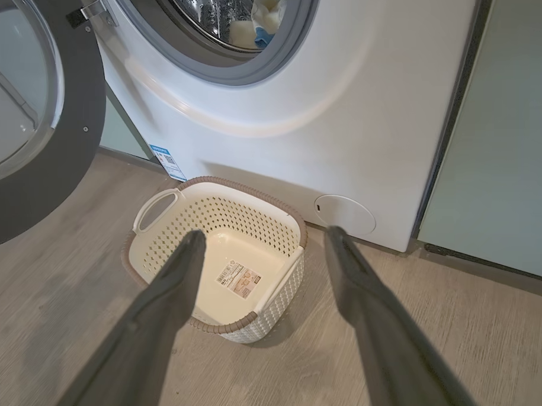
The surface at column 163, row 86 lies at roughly 19 inches from the camera.
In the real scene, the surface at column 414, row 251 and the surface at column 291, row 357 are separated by 11 inches, point to point.
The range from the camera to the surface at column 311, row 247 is 23 inches.
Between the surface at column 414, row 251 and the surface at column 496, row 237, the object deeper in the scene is the surface at column 414, row 251.
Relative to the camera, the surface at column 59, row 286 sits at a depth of 26 inches.
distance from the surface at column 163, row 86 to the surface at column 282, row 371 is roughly 20 inches
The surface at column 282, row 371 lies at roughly 18 inches from the camera.
